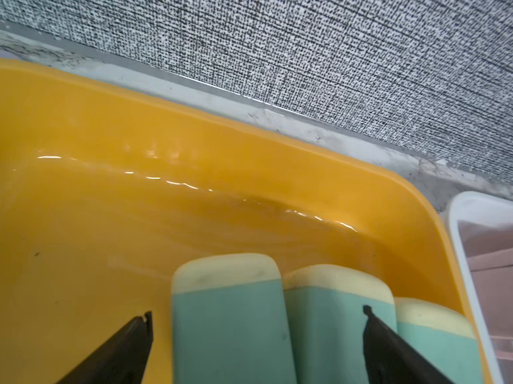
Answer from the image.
three-part gripper move to the yellow bin at pixel (x=65, y=205) (cm; count right and down and forward as positive): [-14, -1, +8]
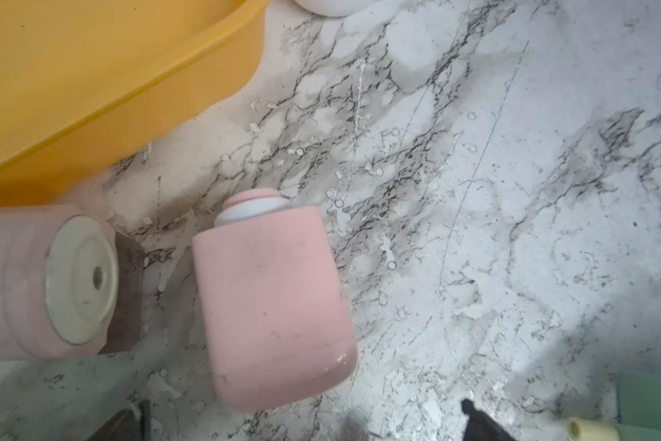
three-part gripper move to the pink sharpener (cm; count right and down and forward as positive): [-1, -1, +4]
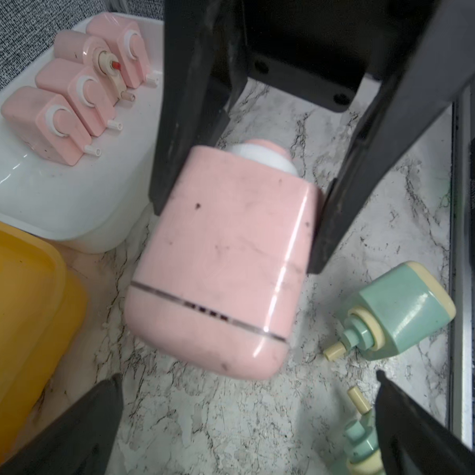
three-part gripper move to the sharpener (cm; count right and down and forward as positive): [-1, -4, +1]
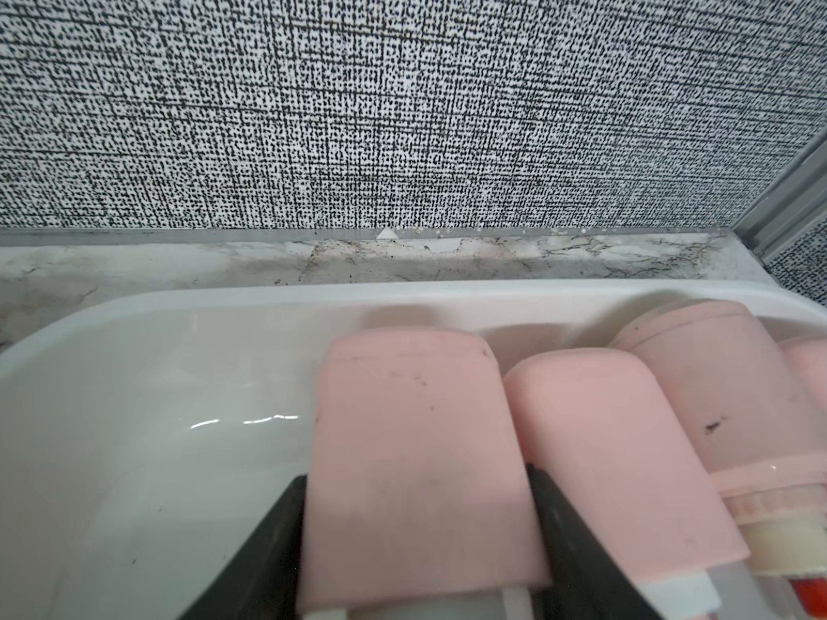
three-part gripper move to the pink sharpener at pixel (x=416, y=407) (cm; positive means right and down and forward): [+0, -3, +0]
